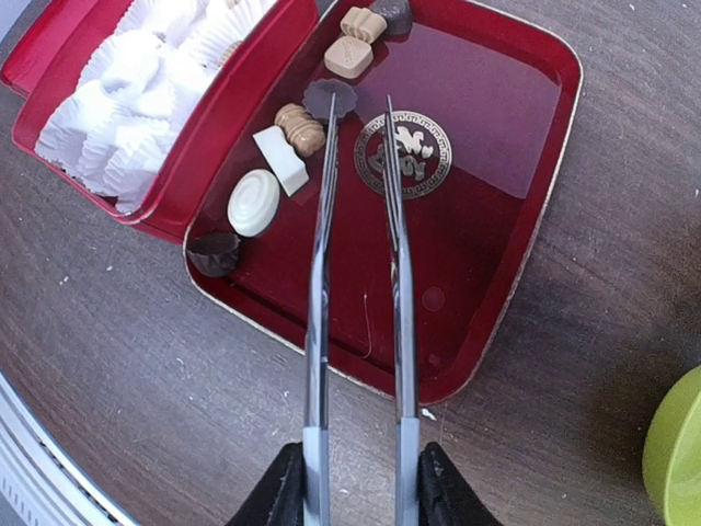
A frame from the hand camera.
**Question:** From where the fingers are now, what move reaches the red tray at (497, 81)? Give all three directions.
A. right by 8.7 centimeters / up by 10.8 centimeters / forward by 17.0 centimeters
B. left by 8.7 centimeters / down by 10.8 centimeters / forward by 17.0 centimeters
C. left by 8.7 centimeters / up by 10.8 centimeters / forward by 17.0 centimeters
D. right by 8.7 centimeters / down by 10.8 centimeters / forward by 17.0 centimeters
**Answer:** A

